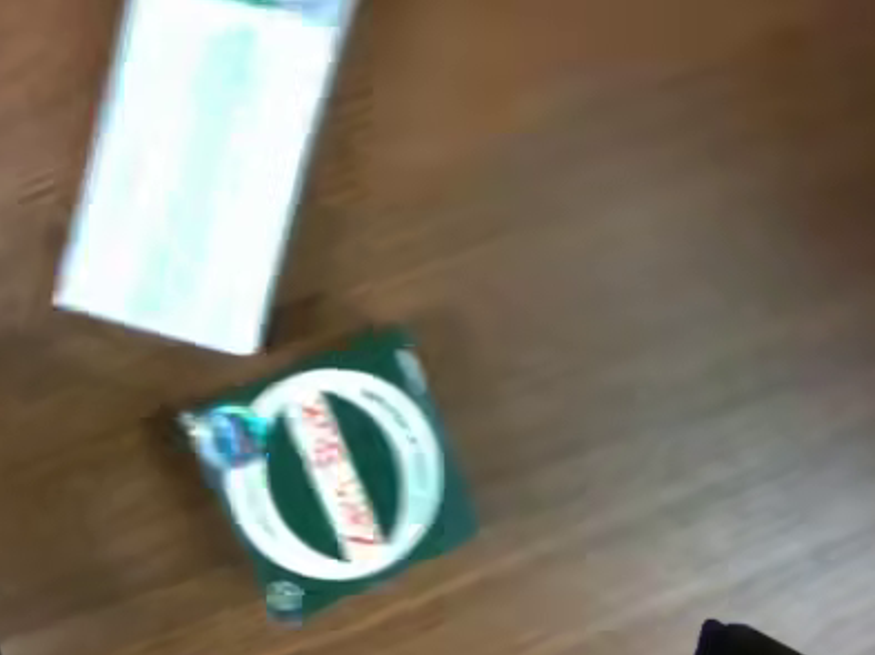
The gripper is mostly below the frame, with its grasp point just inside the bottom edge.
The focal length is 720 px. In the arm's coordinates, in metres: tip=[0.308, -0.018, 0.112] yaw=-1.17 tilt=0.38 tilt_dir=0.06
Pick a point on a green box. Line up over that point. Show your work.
Green box: pixel (320, 442)
Going straight down, the gripper lands at: (318, 493)
Offset right in the image ≈ 0.000 m
Offset up in the image ≈ 0.013 m
Image right, in the arm's axes = (cos(yaw), sin(yaw)) = (cos(-1.17), sin(-1.17)) = (0.390, -0.921)
Image up, in the arm's axes = (-sin(yaw), cos(yaw)) = (0.921, 0.390)
Move = offset right × image right + offset up × image up = 0.000 × (0.390, -0.921) + 0.013 × (0.921, 0.390) = (0.012, 0.005) m
Target = tip + move = (0.308, -0.018) + (0.012, 0.005) = (0.320, -0.013) m
Length of the move = √(0.012² + 0.005²) = 0.013 m
Lined up before the move (within 0.02 m)? 0.013 < 0.02, so yes
